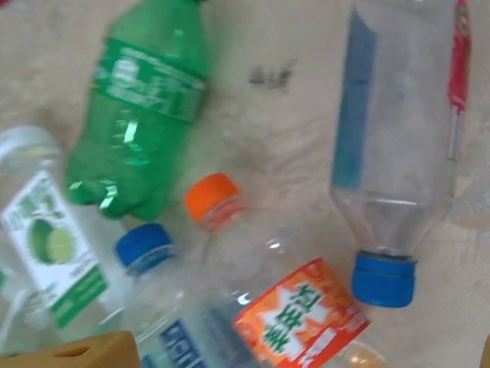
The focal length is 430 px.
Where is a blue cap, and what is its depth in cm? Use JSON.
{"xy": [381, 277], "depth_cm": 19.5}
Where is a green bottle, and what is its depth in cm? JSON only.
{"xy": [151, 77], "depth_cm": 22.9}
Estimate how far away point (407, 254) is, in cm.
19.9
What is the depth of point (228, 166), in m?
0.273
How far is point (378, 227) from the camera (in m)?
0.196
